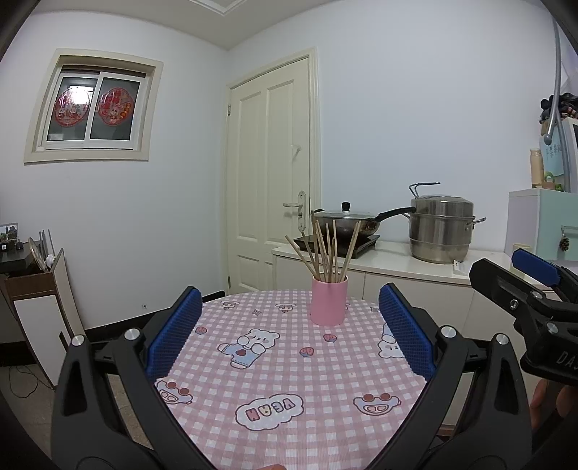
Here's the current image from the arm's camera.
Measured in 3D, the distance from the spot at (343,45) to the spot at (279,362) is 163.5 centimeters.
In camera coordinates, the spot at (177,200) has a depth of 157.7 centimeters.
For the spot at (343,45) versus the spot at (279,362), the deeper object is the spot at (343,45).
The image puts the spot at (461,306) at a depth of 49.2 centimeters.
